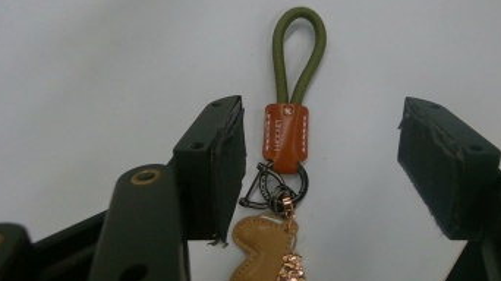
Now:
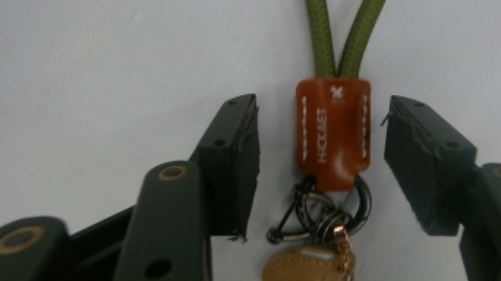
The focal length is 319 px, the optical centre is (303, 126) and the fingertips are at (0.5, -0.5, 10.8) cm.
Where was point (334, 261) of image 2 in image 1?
[282, 224]
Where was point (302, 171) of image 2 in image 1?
[264, 158]
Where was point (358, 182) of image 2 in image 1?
[299, 168]
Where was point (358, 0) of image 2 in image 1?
[303, 66]
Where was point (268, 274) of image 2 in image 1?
[236, 231]
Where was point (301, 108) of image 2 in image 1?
[267, 120]
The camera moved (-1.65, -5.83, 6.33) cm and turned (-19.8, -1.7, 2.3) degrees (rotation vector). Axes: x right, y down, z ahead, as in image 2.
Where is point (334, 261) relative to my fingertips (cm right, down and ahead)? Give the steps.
Match in image 1: (282, 224)
Lens distortion: small
With the camera's turn undone = (282, 224) rotated by (19.8, 1.7, -2.3) degrees = (294, 111)
Parallax in y = 111 - 261 = -150 px
Pixels from centre = 111 - 126 = -15 px
Depth = (focal length · move down - pixels from centre · move ahead) / parallax = (319 · (-5.83) - (-15) · 6.33) / (-150) = (-1859.77 - (-94.95)) / (-150) = -1764.82 / (-150) = 11.8 cm
Right of the camera = (x - centre x) · depth / focal length = (334 - 303) · 11.8 / 319 = 1.1 cm
Down from the camera = (y - centre y) · depth / focal length = (261 - 126) · 11.8 / 319 = 5.0 cm
From the fingertips = (right, down, depth) - fingertips = (1.1, 5.0, 11.8) - (0.5, -0.5, 10.8) = (0.6, 5.5, 1.0) cm
Between the fingers? no
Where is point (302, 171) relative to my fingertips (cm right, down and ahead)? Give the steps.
Match in image 1: (264, 158)
Lens distortion: small
With the camera's turn undone = (264, 158) rotated by (19.8, 1.7, -2.3) degrees = (272, 48)
Parallax in y = 48 - 171 = -123 px
Pixels from centre = 48 - 126 = -78 px
Depth = (focal length · move down - pixels from centre · move ahead) / parallax = (319 · (-5.83) - (-78) · 6.33) / (-123) = (-1859.77 - (-493.74)) / (-123) = -1366.03 / (-123) = 11.1 cm
Right of the camera = (x - centre x) · depth / focal length = (302 - 303) · 11.1 / 319 = 0.0 cm
Down from the camera = (y - centre y) · depth / focal length = (171 - 126) · 11.1 / 319 = 1.6 cm
From the fingertips = (right, down, depth) - fingertips = (0.0, 1.6, 11.1) - (0.5, -0.5, 10.8) = (-0.5, 2.1, 0.3) cm
Between the fingers? no
